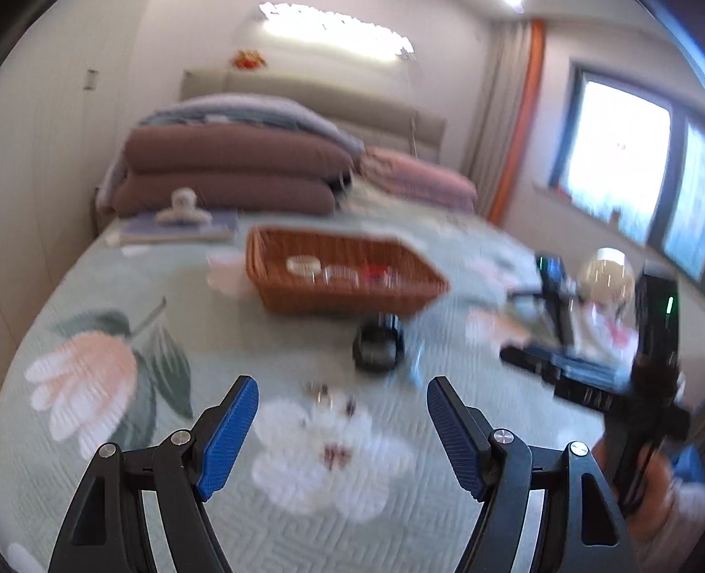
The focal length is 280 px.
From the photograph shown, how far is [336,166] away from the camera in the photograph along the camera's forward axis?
75.4 cm

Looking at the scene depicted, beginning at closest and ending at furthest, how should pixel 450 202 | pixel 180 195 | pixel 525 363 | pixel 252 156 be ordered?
pixel 525 363
pixel 180 195
pixel 252 156
pixel 450 202

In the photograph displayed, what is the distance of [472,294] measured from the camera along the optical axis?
561mm

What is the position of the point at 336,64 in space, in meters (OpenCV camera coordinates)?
(-0.100, -1.572, 1.528)

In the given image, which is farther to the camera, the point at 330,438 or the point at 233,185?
the point at 233,185

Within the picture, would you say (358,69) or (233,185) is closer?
(233,185)

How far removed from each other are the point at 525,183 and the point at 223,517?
8.100 feet

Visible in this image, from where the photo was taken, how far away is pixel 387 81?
1.698 metres

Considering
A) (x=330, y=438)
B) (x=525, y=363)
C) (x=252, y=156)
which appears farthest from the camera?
(x=252, y=156)

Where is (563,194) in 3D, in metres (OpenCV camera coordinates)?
(1.545, -0.703, 1.559)

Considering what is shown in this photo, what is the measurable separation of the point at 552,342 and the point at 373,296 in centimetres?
42.6

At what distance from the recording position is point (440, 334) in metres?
0.404

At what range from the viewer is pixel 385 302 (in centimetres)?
37.6

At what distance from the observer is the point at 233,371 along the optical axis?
25.8 centimetres

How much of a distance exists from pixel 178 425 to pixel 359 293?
0.801 feet

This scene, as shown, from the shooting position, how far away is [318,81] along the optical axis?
1457 mm

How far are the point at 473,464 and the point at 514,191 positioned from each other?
2.431 m

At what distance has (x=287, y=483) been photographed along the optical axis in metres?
0.175

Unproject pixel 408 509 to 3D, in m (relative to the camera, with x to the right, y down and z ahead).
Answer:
(0.048, 0.180, 0.173)

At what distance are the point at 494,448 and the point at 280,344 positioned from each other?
277mm

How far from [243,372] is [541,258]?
63.3 centimetres

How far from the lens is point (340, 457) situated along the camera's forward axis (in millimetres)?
207

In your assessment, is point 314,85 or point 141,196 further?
point 314,85
